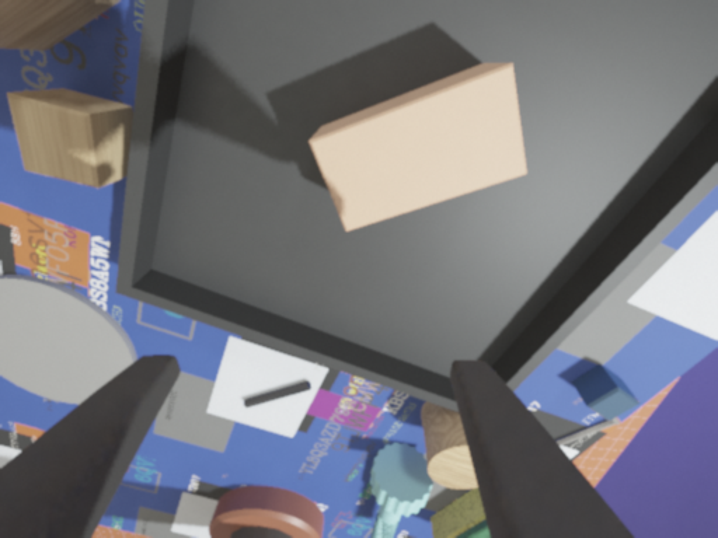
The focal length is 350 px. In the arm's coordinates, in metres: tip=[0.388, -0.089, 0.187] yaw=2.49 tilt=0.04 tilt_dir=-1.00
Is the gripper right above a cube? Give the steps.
Cube: pixel (72, 135)
Where the gripper would land: (344, 221)
Gap right in the image ~ -0.091 m
Gap up in the image ~ 0.039 m
Image right, in the arm's axes = (cos(yaw), sin(yaw)) = (cos(2.49), sin(2.49)) = (-0.795, 0.606)
Image up, in the arm's axes = (-sin(yaw), cos(yaw)) = (-0.606, -0.795)
Move = gap right * image right + gap up * image up = -0.091 * (-0.795, 0.606) + 0.039 * (-0.606, -0.795) = (0.049, -0.086) m
Target = tip + move = (0.388, -0.089) + (0.049, -0.086) = (0.437, -0.175) m
Distance to move = sqrt(0.049**2 + (-0.086)**2) = 0.099 m
Lined up (within 0.02 m)? 0.099 >= 0.02, so no
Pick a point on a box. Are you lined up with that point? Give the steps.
Box: pixel (424, 146)
Where the gripper would land: (344, 221)
Gap right in the image ~ 0.028 m
Gap up in the image ~ 0.039 m
Image right, in the arm's axes = (cos(yaw), sin(yaw)) = (cos(2.49), sin(2.49)) = (-0.795, 0.606)
Image up, in the arm's axes = (-sin(yaw), cos(yaw)) = (-0.606, -0.795)
Move = gap right * image right + gap up * image up = 0.028 * (-0.795, 0.606) + 0.039 * (-0.606, -0.795) = (-0.046, -0.014) m
Target = tip + move = (0.388, -0.089) + (-0.046, -0.014) = (0.342, -0.103) m
Distance to move = sqrt((-0.046)**2 + (-0.014)**2) = 0.048 m
Lined up (within 0.02 m)? 0.048 >= 0.02, so no
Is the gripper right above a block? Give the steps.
Block: pixel (605, 392)
Where the gripper would land: (344, 221)
Gap right in the image ~ 0.138 m
Gap up in the image ~ -0.086 m
Image right, in the arm's axes = (cos(yaw), sin(yaw)) = (cos(2.49), sin(2.49)) = (-0.795, 0.606)
Image up, in the arm's axes = (-sin(yaw), cos(yaw)) = (-0.606, -0.795)
Move = gap right * image right + gap up * image up = 0.138 * (-0.795, 0.606) + (-0.086) * (-0.606, -0.795) = (-0.058, 0.152) m
Target = tip + move = (0.388, -0.089) + (-0.058, 0.152) = (0.330, 0.063) m
Distance to move = sqrt((-0.058)**2 + 0.152**2) = 0.163 m
Lined up (within 0.02 m)? 0.163 >= 0.02, so no
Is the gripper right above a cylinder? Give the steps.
Cylinder: pixel (446, 447)
Where the gripper would land: (344, 221)
Gap right in the image ~ 0.056 m
Gap up in the image ~ -0.112 m
Image right, in the arm's axes = (cos(yaw), sin(yaw)) = (cos(2.49), sin(2.49)) = (-0.795, 0.606)
Image up, in the arm's axes = (-sin(yaw), cos(yaw)) = (-0.606, -0.795)
Move = gap right * image right + gap up * image up = 0.056 * (-0.795, 0.606) + (-0.112) * (-0.606, -0.795) = (0.023, 0.123) m
Target = tip + move = (0.388, -0.089) + (0.023, 0.123) = (0.411, 0.034) m
Distance to move = sqrt(0.023**2 + 0.123**2) = 0.125 m
Lined up (within 0.02 m)? 0.125 >= 0.02, so no
